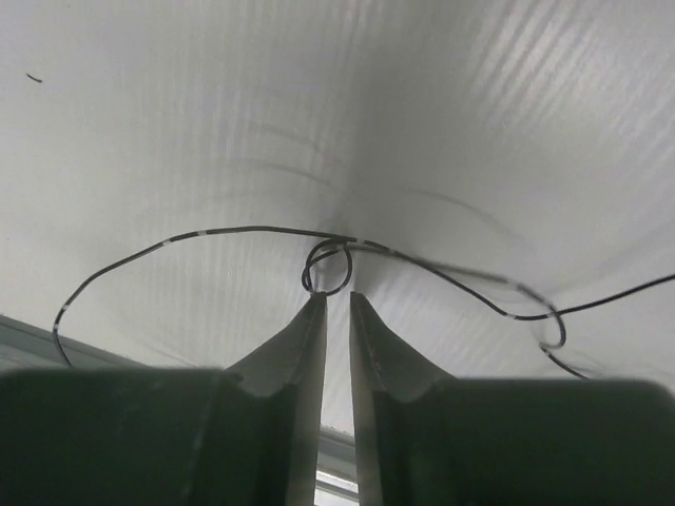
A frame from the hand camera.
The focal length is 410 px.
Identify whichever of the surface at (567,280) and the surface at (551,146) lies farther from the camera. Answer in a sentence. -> The farther one is the surface at (567,280).
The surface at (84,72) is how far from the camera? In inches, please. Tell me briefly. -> Somewhere near 5.2 inches.
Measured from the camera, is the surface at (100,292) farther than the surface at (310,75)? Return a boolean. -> true
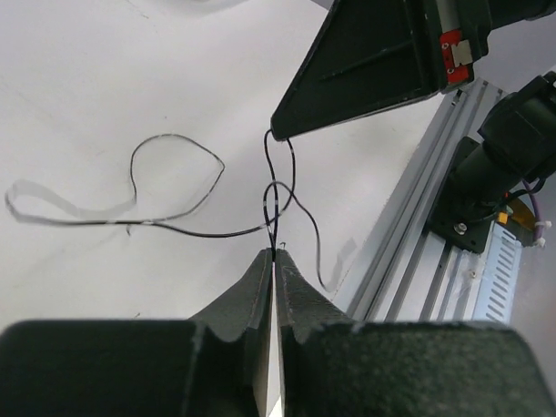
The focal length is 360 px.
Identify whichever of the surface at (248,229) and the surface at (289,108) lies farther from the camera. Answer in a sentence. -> The farther one is the surface at (248,229).
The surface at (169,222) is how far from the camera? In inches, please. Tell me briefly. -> Somewhere near 12.8 inches.
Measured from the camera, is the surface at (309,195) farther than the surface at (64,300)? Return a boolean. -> true
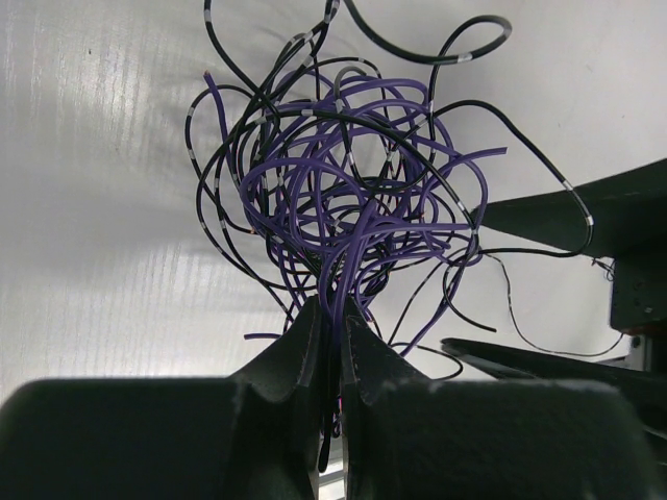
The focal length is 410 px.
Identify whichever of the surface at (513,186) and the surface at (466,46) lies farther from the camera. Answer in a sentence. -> The farther one is the surface at (513,186).
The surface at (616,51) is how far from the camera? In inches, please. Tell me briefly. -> Somewhere near 11.6 inches.
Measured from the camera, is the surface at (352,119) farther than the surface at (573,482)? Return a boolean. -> true
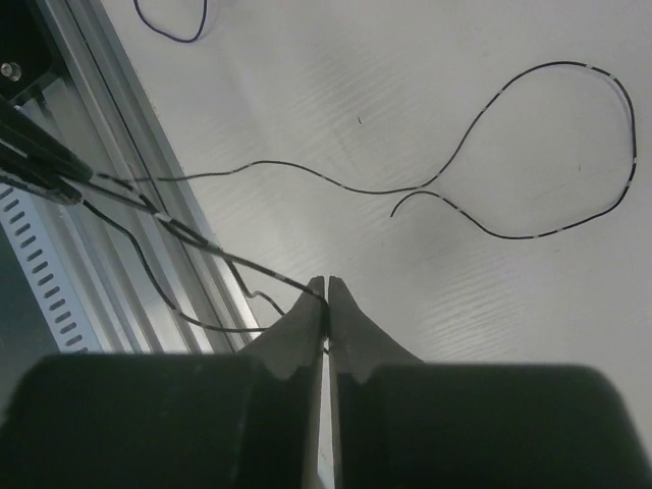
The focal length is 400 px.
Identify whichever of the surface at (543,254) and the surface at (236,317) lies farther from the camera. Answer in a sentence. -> The farther one is the surface at (236,317).
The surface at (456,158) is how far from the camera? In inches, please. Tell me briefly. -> Somewhere near 9.6 inches.
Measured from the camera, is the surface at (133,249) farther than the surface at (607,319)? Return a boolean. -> true
